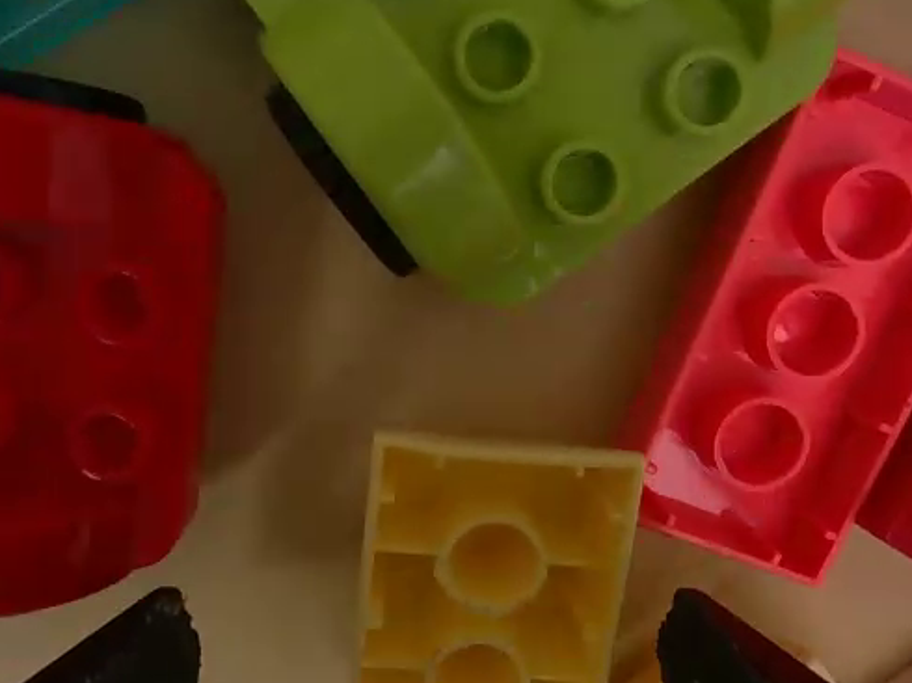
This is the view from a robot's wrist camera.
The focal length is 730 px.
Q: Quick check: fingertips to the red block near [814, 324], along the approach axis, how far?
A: 0.9 in
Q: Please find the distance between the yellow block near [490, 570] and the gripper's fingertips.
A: 0.5 in
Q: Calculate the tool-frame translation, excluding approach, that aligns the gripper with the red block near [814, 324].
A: 2.1 in right, 1.3 in up
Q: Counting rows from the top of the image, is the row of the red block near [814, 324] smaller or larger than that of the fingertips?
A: smaller
